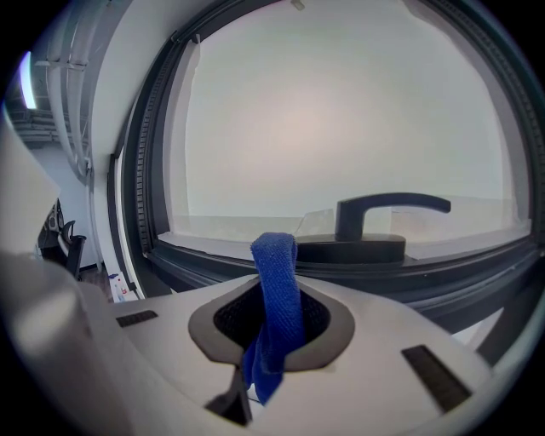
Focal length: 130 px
Q: Determine whether the spot at (284,259) is positioned at a distance of less than 10 centimeters from the camera. (Y/N)
A: Y
Q: In this picture, how far from the camera is the spot at (261,257), in cm?
A: Approximately 8.1 centimeters
Q: Where along the depth axis is the spot at (341,122), counting from the camera, in cm?
A: Approximately 12.6 centimeters
Q: Is the spot at (316,278) more remote from the camera than the spot at (187,117)? (Y/N)
A: N
Q: Depth-wise, which is further back, the spot at (339,157) or the spot at (159,178)?
A: The spot at (159,178)
Q: What is the distance between the spot at (284,259) and the spot at (339,157), measured point to point, in cm?
A: Approximately 13.2 centimeters
